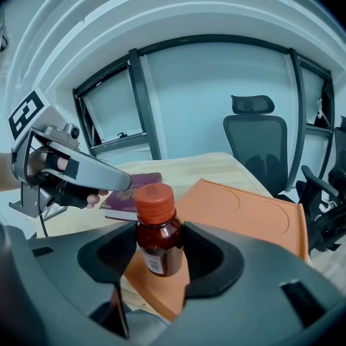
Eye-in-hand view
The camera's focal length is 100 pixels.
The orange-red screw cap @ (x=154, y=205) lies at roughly 7.9 cm from the camera.
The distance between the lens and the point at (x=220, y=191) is 23.1 cm.
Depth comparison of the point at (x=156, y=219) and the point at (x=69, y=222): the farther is the point at (x=69, y=222).
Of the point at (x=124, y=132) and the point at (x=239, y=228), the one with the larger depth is the point at (x=124, y=132).
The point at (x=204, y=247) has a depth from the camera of 7.1 cm.
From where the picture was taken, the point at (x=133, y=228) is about 9.0 cm away.
